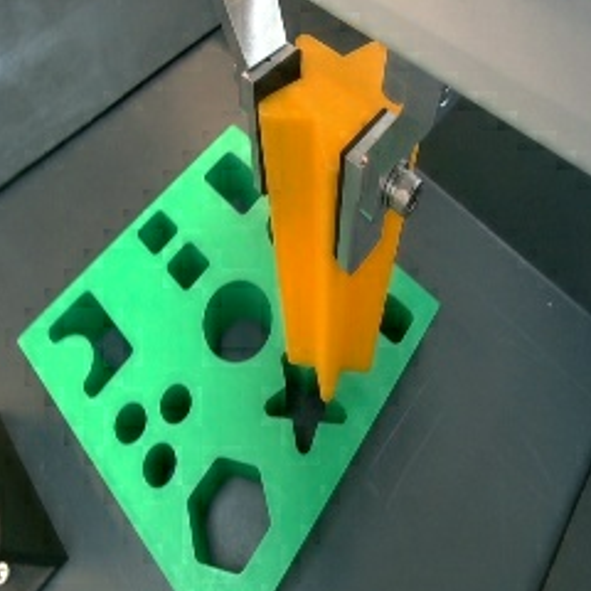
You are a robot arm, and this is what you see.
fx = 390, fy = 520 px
How far away does the surface at <402, 567> sit from the point where this was shot? Use centimetres.
Estimated at 27.4cm.

Need the closer of the surface at <353, 345> and the surface at <45, 6> to the camera.
It looks like the surface at <353, 345> is nearer.

Find which of the surface at <540, 373> and the surface at <272, 483> lies farther from the camera.
The surface at <540, 373>, by depth.

